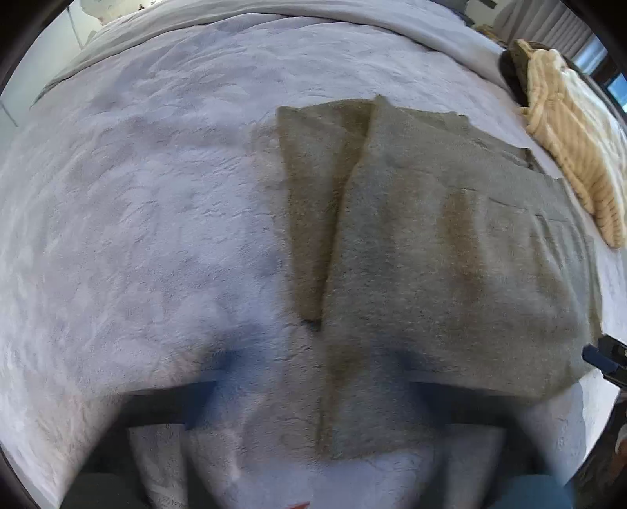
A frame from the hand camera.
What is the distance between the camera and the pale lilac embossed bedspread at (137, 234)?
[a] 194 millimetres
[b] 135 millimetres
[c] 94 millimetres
[b]
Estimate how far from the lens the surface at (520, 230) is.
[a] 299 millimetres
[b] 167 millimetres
[b]
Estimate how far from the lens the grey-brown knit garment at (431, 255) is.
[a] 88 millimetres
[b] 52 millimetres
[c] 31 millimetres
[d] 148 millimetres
[d]
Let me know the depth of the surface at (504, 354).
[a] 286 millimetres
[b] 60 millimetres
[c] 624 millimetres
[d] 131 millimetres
[d]
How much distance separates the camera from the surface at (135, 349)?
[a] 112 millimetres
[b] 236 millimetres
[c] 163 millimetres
[a]
